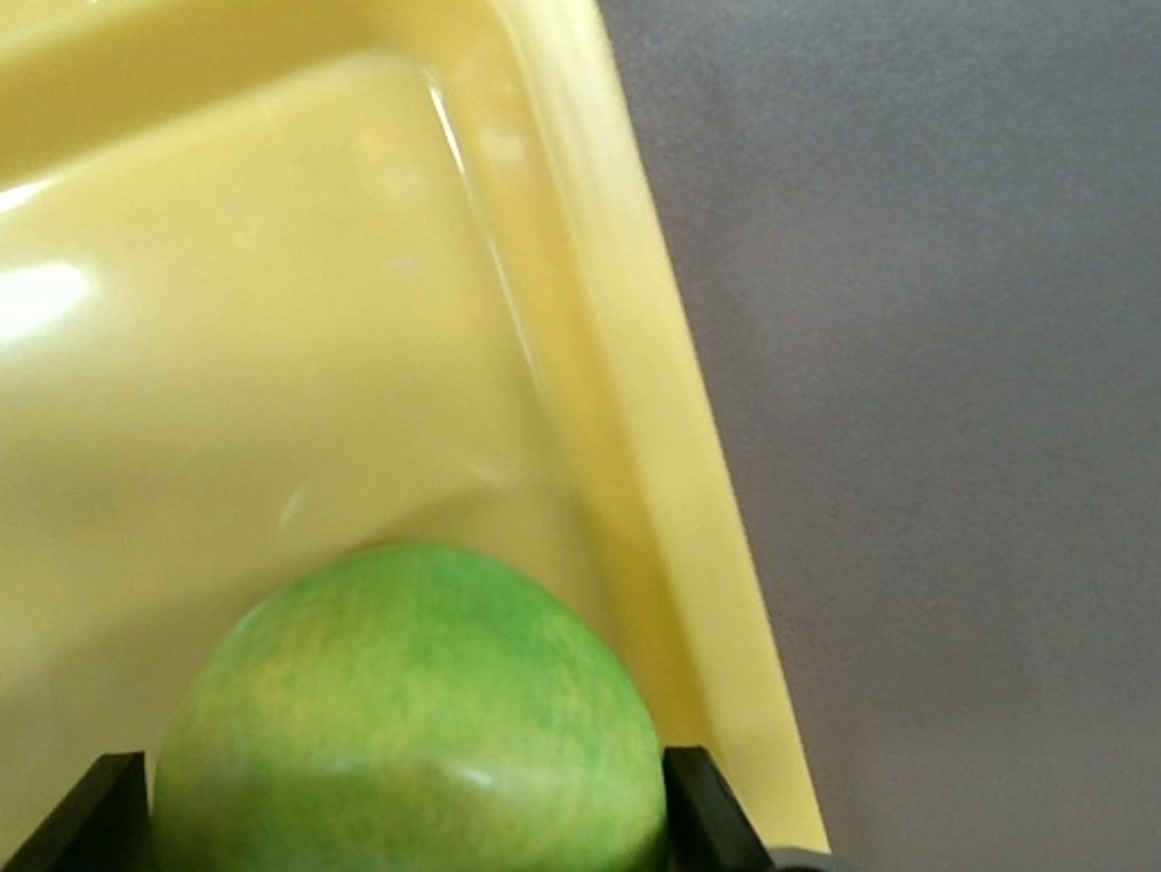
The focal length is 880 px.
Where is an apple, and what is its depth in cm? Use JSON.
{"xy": [409, 773], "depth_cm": 11.3}
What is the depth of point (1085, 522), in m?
0.176
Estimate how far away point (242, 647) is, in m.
0.130
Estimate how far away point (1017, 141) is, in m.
0.158
